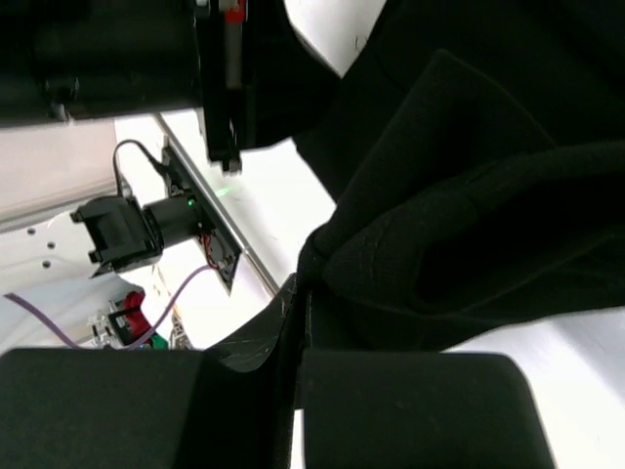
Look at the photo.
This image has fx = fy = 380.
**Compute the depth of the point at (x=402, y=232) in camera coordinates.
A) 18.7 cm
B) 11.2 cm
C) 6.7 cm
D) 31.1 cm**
B) 11.2 cm

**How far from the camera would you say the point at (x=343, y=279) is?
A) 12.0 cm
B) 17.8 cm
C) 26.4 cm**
A) 12.0 cm

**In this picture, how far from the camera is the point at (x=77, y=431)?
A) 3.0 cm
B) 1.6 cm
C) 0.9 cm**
A) 3.0 cm

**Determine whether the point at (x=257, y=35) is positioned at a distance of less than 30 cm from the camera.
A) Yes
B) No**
A) Yes

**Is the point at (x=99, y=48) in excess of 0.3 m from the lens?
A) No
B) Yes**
A) No

